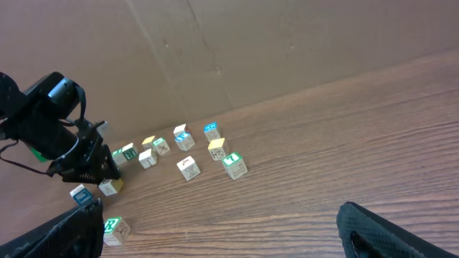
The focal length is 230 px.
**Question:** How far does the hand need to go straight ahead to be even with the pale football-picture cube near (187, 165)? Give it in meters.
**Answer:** 0.292

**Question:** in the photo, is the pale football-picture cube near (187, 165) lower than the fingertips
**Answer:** no

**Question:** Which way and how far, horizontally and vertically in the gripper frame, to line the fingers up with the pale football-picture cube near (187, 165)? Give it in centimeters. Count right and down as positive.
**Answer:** -7.6, 17.0

